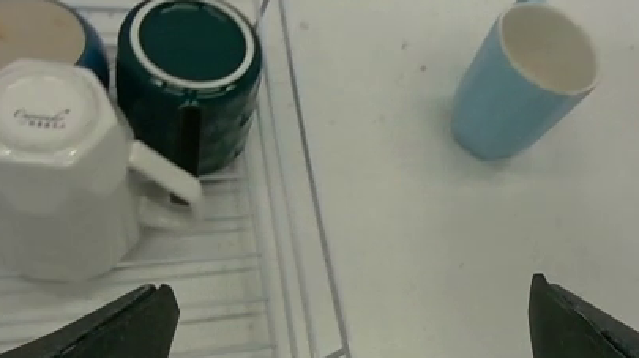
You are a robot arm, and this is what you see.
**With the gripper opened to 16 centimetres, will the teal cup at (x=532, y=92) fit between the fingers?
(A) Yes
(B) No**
A

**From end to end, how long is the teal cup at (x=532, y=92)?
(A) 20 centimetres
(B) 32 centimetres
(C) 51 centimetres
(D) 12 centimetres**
D

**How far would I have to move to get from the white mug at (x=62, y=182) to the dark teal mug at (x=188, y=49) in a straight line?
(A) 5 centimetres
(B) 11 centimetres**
B

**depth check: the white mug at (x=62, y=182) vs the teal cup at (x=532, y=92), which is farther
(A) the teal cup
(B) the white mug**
A

